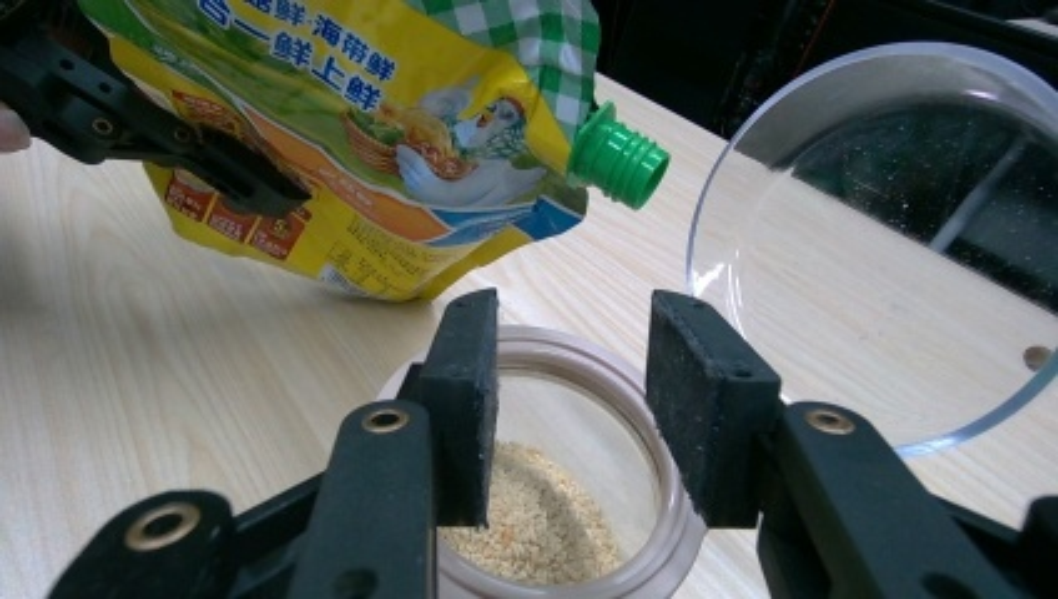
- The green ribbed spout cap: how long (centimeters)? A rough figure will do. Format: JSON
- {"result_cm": 2}
